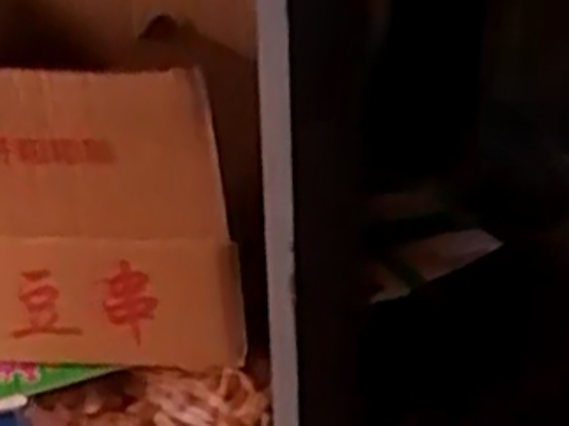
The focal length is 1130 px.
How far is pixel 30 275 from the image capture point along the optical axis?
0.747 m

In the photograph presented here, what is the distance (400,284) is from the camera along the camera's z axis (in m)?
0.855

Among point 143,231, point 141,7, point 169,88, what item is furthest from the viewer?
point 141,7

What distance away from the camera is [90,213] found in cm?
71.3

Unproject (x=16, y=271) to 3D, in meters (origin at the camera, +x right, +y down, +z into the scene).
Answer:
(-0.177, 0.039, 0.749)

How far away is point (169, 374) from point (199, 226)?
146mm

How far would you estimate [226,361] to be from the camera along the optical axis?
2.545 ft

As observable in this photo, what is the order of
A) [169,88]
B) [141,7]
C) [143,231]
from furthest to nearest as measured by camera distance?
[141,7] → [143,231] → [169,88]

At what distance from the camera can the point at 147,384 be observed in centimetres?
80.5

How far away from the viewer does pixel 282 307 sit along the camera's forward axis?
0.686 meters

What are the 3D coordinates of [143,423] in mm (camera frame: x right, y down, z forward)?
(-99, 148, 803)

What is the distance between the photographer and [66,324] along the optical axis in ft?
2.513

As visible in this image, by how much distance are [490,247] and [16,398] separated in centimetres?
37.9

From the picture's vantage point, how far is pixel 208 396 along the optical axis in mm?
789

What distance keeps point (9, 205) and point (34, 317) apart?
3.39 inches

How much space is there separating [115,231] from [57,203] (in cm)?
4.1

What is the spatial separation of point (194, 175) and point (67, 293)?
0.140m

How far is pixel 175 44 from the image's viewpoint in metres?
0.927

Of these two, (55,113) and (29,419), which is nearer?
(55,113)

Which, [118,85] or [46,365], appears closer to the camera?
[118,85]

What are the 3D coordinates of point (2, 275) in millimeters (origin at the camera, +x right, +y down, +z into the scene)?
(-187, 41, 751)

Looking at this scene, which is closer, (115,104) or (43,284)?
(115,104)
